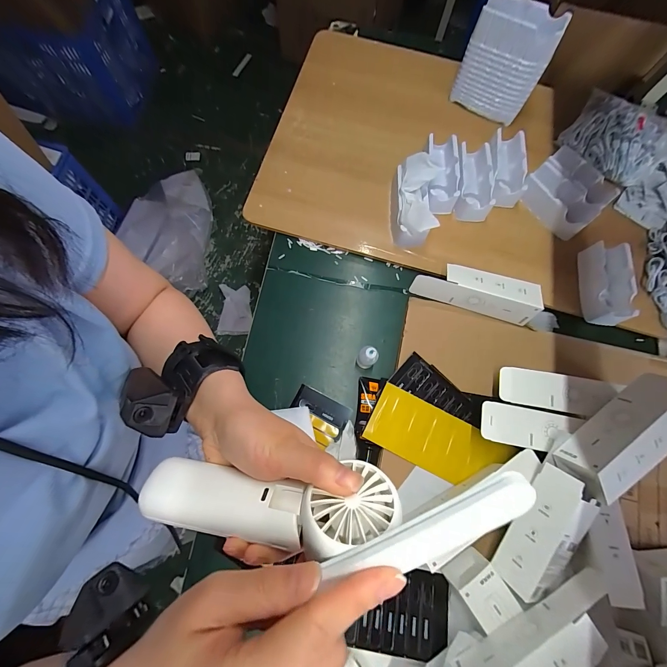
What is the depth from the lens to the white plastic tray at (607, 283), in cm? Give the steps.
Opposite edges: (600, 241), (600, 325)
True size across the view ≈ 17.6 cm
Size in pixels = 325 − 241 = 84 px
Focal length ≈ 310 px
Depth = focal length × true size ÷ size in pixels = 310 × 17.6 ÷ 84 = 65.0 cm
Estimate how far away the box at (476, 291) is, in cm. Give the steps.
Opposite edges: (416, 275), (543, 309)
True size across the view ≈ 26.0 cm
Size in pixels = √((543 − 416)² + (309 − 275)²) = 131 px
Depth = focal length × true size ÷ size in pixels = 310 × 26.0 ÷ 131 = 61.5 cm
